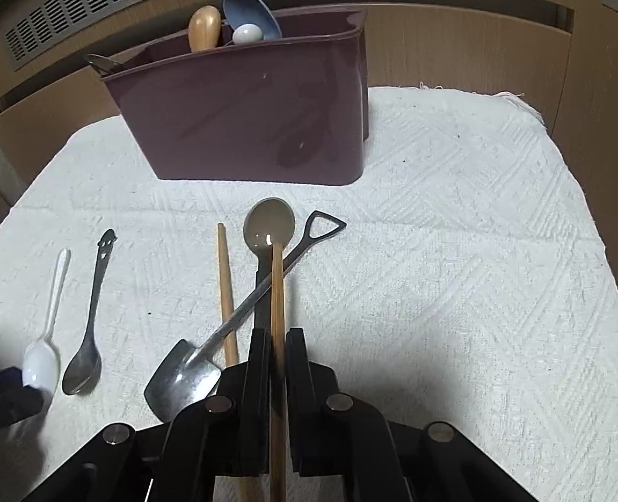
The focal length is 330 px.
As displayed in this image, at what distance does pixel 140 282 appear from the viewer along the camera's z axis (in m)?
0.194

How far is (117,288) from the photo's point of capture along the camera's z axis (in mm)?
193

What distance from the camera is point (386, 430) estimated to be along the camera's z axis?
0.219 ft

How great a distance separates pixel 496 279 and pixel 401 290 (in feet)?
0.185

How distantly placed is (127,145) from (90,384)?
274 mm

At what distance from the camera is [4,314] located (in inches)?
7.45

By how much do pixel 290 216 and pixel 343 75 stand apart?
9.3 cm

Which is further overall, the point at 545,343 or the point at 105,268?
the point at 105,268

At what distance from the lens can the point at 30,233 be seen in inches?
9.91

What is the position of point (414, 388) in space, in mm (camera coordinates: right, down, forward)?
(49, 62, 136)

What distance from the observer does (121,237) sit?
8.78 inches

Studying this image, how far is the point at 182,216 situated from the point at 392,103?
21.9 cm

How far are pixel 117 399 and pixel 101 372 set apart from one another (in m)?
0.022

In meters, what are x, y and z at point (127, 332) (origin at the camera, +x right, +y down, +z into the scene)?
(-0.107, 0.049, 0.171)

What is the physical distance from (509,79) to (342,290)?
30.7 centimetres

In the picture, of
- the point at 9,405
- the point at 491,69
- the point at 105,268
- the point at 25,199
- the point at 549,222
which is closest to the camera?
the point at 9,405

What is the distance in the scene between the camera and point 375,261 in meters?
0.181

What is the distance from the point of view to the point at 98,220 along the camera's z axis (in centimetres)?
24.2

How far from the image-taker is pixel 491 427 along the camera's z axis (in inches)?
4.60

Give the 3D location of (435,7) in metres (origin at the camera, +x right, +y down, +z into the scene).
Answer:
(0.129, -0.234, 0.240)

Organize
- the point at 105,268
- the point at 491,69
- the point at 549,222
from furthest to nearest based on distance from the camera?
1. the point at 491,69
2. the point at 105,268
3. the point at 549,222

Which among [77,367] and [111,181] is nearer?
[77,367]

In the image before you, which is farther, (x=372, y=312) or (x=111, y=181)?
(x=111, y=181)
